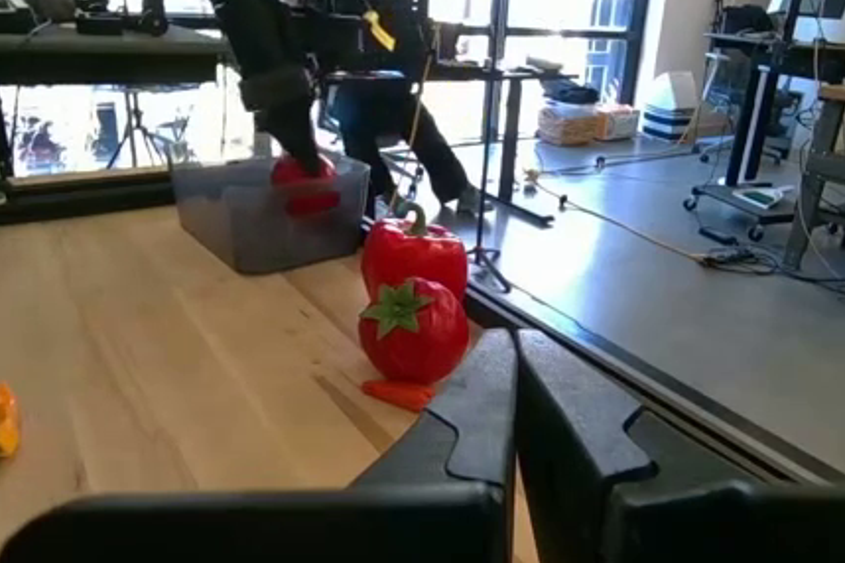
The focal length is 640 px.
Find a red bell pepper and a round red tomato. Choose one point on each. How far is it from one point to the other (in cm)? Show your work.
Red bell pepper: pixel (414, 249), depth ≈ 44.7 cm
Round red tomato: pixel (414, 323), depth ≈ 38.6 cm
Difference in the image plane ≈ 4.5 cm
Depth difference = 44.7 − 38.6 = 6.1 cm
Total distance = √(difference in the image plane² + depth difference²) = √(4.5² + 6.1²) = 7.6 cm
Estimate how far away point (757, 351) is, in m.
2.25
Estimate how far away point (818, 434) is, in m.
1.80
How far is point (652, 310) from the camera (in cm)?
253.3
